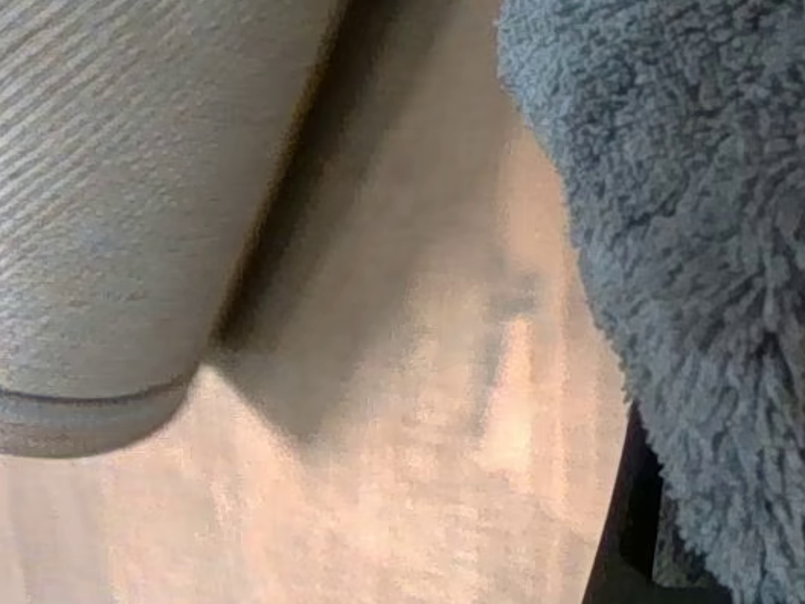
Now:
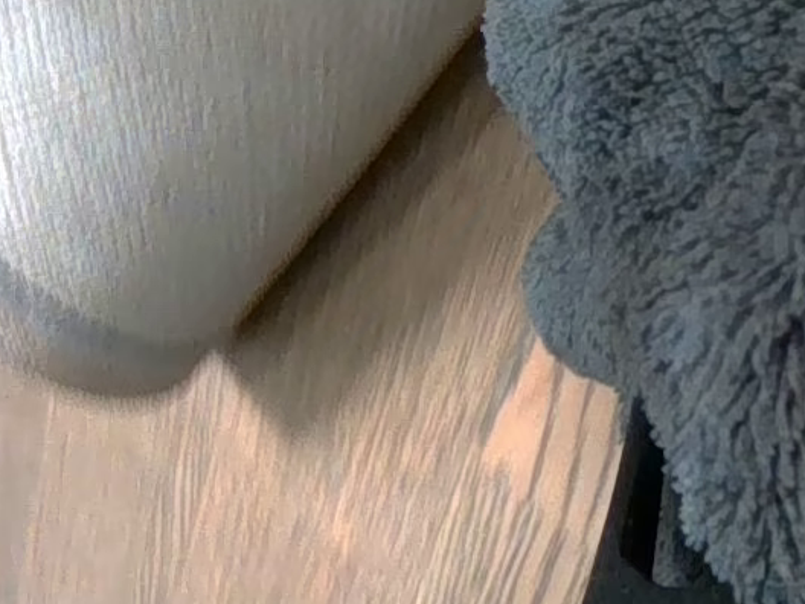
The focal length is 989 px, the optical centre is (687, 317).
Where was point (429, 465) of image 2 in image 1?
[436, 471]
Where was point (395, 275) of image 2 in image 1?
[357, 275]
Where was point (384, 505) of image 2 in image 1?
[404, 514]
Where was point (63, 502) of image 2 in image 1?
[131, 525]
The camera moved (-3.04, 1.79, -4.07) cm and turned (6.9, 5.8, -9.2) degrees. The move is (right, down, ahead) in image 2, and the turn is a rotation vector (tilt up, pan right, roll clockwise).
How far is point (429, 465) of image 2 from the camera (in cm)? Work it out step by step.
In image 1: (436, 471)
Lens distortion: small
With the camera's turn undone = (436, 471) rotated by (-6.9, -5.8, 9.2) degrees = (286, 549)
Shift in x = 286 − 429 = -143 px
Pixels from centre = 286 − 687 = -401 px
Depth = (focal length × move right − pixels from centre × move ahead) / shift = (989 × (-3.04) − (-401) × (-4.07)) / (-143) = (-3006.56 − 1632.07) / (-143) = -4638.63 / (-143) = 32.4 cm
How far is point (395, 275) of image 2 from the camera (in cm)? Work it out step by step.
In image 1: (357, 275)
Lens distortion: small
With the camera's turn undone = (357, 275) rotated by (-6.9, -5.8, 9.2) degrees = (244, 332)
Shift in x = 244 − 395 = -151 px
Pixels from centre = 244 − 687 = -443 px
Depth = (focal length × move right − pixels from centre × move ahead) / shift = (989 × (-3.04) − (-443) × (-4.07)) / (-151) = (-3006.56 − 1803.01) / (-151) = -4809.57 / (-151) = 31.9 cm
